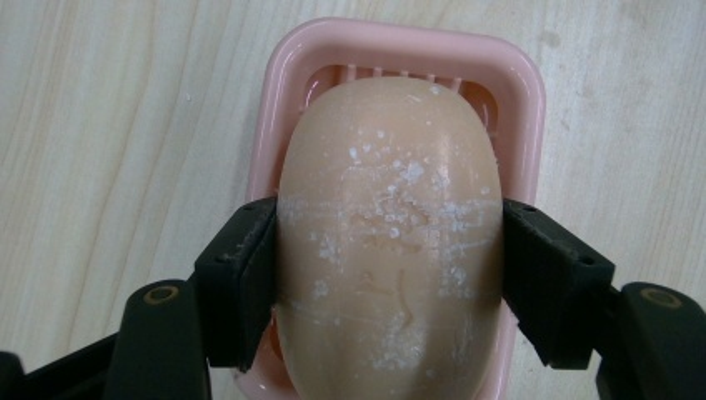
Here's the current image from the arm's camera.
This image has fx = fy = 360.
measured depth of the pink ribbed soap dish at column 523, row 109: 0.11 metres
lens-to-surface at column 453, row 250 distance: 0.08 metres
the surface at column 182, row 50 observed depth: 0.14 metres
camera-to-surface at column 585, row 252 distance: 0.07 metres
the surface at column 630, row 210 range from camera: 0.14 metres
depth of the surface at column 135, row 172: 0.14 metres
